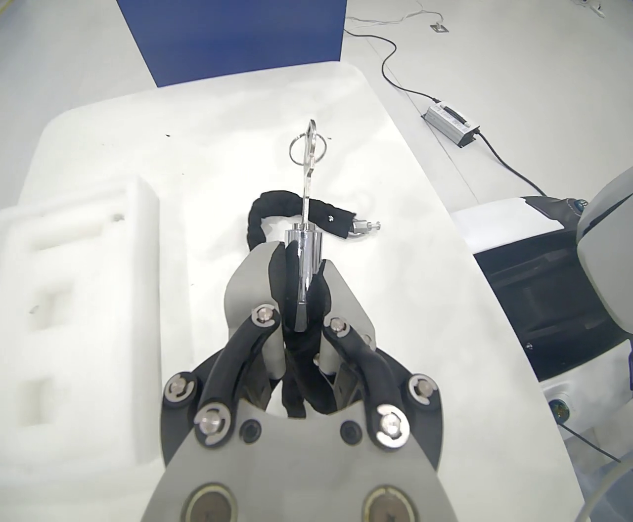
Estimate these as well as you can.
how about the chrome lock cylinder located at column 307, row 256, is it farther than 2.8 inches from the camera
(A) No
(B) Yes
(B) Yes
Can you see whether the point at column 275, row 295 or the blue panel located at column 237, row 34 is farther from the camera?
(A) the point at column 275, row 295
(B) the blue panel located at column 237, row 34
(B) the blue panel located at column 237, row 34
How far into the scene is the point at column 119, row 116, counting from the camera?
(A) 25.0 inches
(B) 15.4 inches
(B) 15.4 inches
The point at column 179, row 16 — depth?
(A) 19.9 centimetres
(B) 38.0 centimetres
(B) 38.0 centimetres
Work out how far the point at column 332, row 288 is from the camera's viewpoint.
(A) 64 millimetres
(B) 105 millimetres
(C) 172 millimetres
(B) 105 millimetres
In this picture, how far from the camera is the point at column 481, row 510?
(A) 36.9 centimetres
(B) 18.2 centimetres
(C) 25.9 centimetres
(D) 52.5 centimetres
(B) 18.2 centimetres
